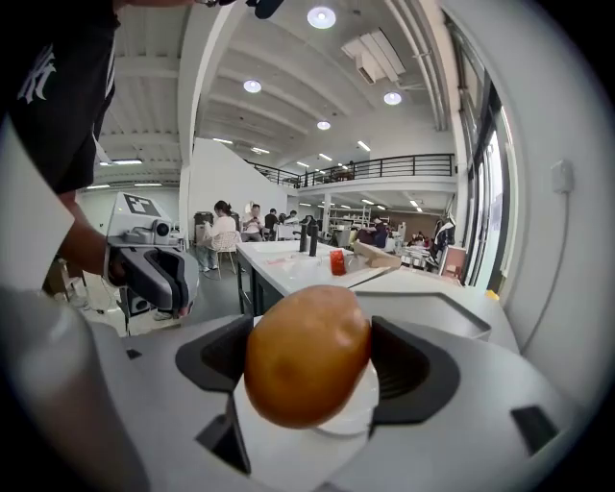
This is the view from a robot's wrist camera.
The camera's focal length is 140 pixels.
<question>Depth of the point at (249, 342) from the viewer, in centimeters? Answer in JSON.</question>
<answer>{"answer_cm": 8.2}</answer>
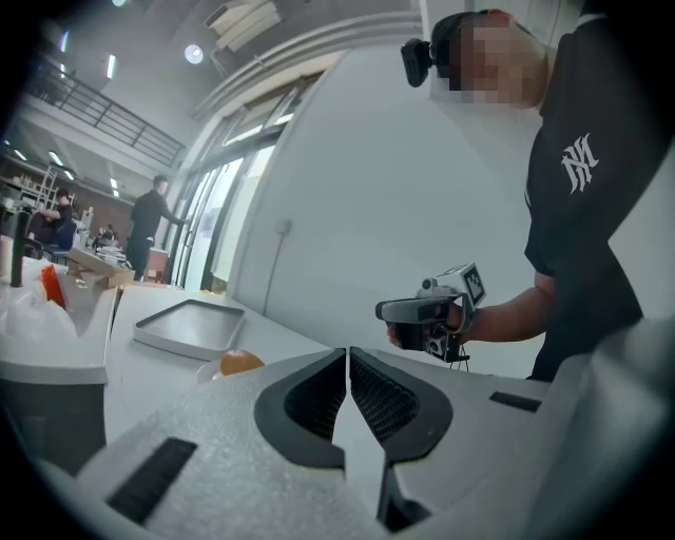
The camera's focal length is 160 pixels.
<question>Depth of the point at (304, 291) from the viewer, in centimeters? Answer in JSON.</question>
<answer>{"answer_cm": 82.0}</answer>
